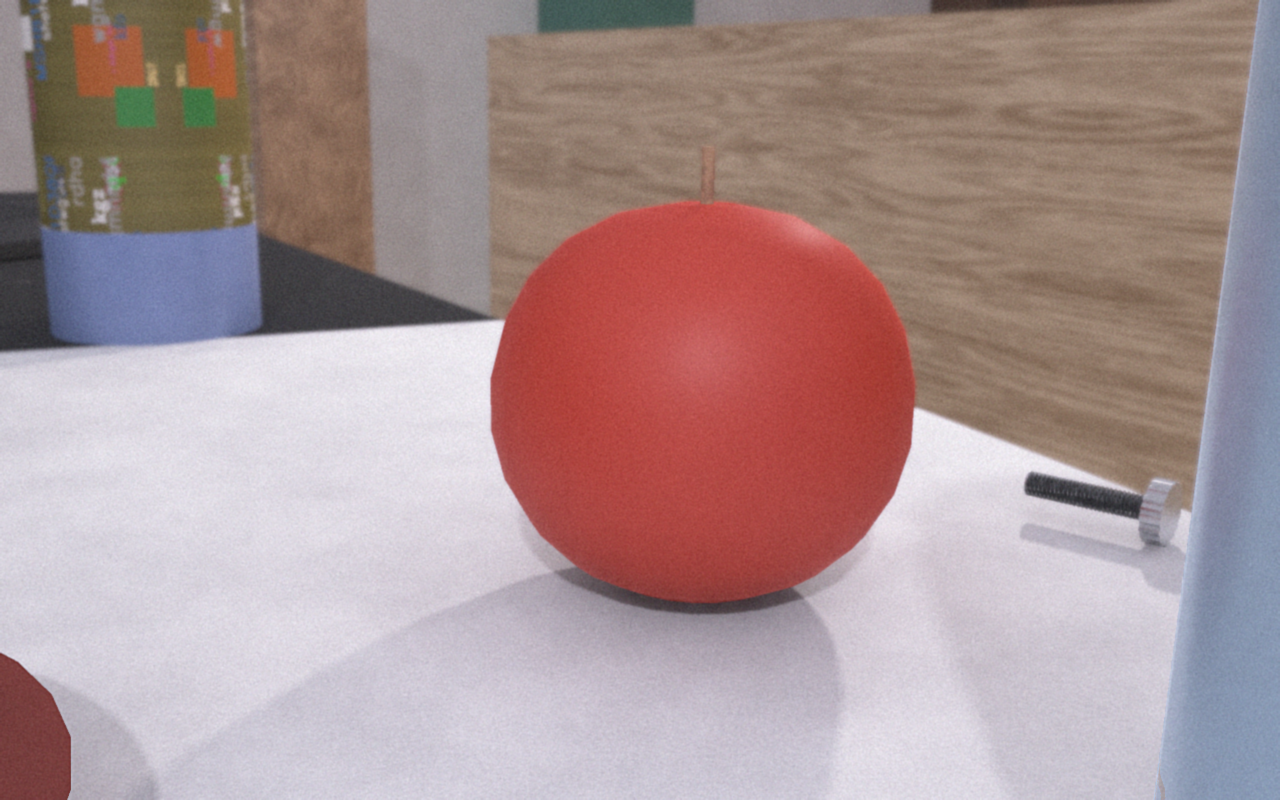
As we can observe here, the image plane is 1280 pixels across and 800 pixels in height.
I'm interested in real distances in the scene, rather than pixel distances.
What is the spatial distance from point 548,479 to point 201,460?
142 mm

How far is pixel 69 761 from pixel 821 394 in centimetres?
11.8

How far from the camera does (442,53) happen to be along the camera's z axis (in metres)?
2.98

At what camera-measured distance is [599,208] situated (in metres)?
1.10

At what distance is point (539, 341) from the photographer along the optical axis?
8.29 inches

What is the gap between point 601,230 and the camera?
221 mm

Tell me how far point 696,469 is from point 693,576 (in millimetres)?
22

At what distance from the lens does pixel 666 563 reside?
8.24 inches

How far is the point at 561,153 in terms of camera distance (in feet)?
3.74

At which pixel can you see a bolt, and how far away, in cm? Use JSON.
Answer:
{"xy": [1146, 508], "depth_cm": 26.3}

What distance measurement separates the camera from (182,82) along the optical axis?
0.43m

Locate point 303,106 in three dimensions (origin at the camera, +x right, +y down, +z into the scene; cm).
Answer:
(-46.7, -40.8, 174.1)

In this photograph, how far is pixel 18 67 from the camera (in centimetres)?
253.2

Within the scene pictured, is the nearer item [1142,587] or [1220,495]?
[1220,495]

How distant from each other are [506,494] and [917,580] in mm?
99

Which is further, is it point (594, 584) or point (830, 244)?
point (594, 584)

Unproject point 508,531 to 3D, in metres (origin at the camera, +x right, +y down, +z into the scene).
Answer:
(-0.028, 0.028, 0.270)

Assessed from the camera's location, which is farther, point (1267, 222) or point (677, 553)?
point (677, 553)
